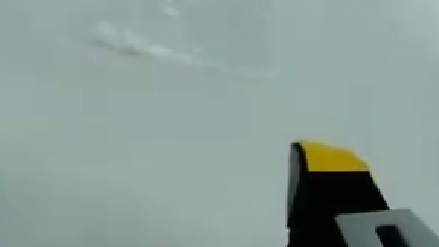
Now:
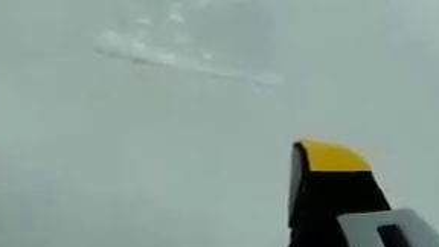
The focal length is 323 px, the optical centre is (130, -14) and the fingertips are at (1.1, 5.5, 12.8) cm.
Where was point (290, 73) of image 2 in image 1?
[282, 70]
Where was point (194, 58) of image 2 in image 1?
[188, 53]
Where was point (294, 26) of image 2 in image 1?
[289, 25]
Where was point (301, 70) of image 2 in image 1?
[294, 68]
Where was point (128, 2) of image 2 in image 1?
out of view
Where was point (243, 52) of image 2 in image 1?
[237, 49]
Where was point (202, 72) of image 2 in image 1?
[196, 67]
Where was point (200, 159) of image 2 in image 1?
[193, 154]
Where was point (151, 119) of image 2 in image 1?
[145, 114]
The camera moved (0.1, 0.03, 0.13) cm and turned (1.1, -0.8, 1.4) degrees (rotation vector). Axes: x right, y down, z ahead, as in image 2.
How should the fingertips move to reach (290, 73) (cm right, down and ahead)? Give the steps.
In image 1: (282, 70)
Lens distortion: too large to triangulate
Estimated depth ≈ 25.6 cm
Right of the camera ≈ 14.2 cm
Down from the camera ≈ 7.8 cm
From the fingertips = (right, down, depth) - fingertips = (14.2, 7.8, 25.6) - (1.1, 5.5, 12.8) = (13.1, 2.3, 12.8) cm
If I closed now, would that point be between the fingertips? no
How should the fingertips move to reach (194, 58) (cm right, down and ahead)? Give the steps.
In image 1: (188, 53)
Lens distortion: small
Corrected for the turn = (188, 53) rotated by (-1.1, 0.8, -1.4) degrees = (195, 58)
Shift in x = 195 - 194 = 1 px, too small to triangulate
Estimated depth ≈ 28.5 cm
Right of the camera ≈ 5.8 cm
Down from the camera ≈ 6.6 cm
From the fingertips = (right, down, depth) - fingertips = (5.8, 6.6, 28.5) - (1.1, 5.5, 12.8) = (4.7, 1.1, 15.7) cm
If I closed now, would that point be between the fingertips? no
